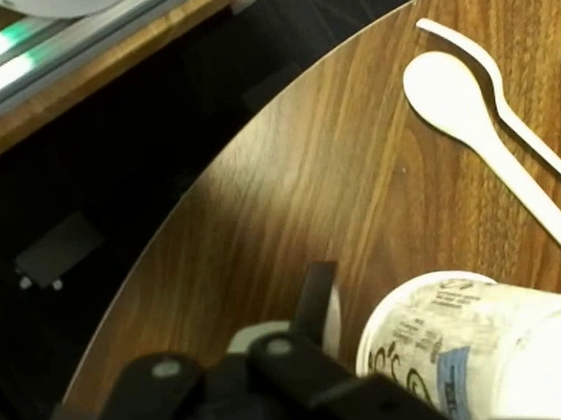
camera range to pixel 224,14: 62 centimeters.
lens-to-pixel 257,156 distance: 30 centimeters.
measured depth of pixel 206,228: 29 centimeters.
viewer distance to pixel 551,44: 32 centimeters.
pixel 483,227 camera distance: 30 centimeters.
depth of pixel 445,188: 30 centimeters.
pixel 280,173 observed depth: 30 centimeters.
